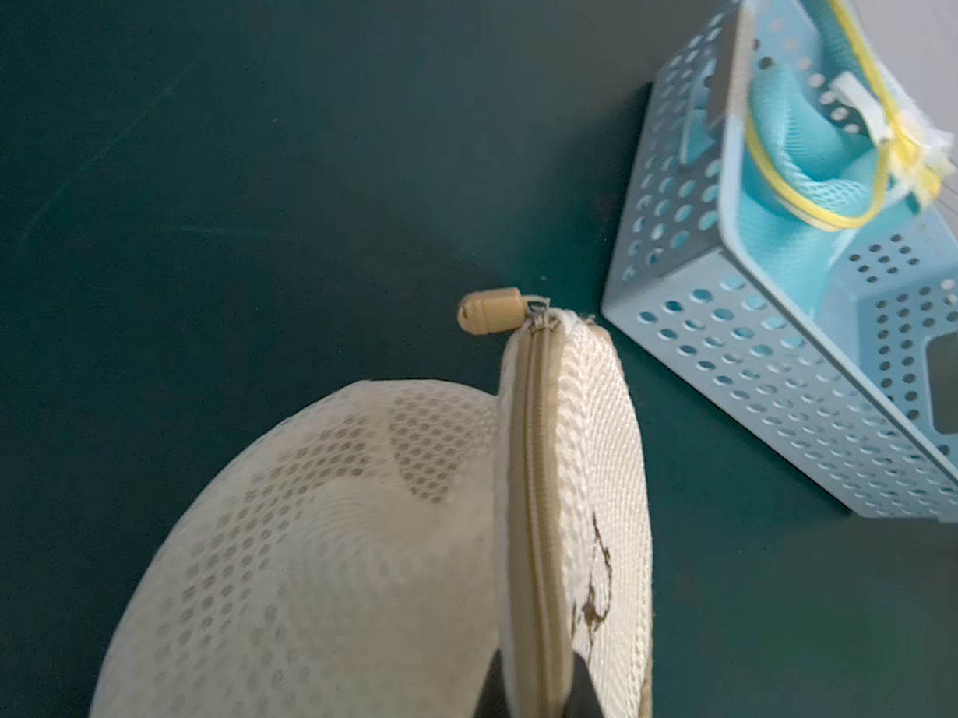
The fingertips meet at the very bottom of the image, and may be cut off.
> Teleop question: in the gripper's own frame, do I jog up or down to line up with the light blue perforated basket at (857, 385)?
down
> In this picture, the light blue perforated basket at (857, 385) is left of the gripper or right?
right
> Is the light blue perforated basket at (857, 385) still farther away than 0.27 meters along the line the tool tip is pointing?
no
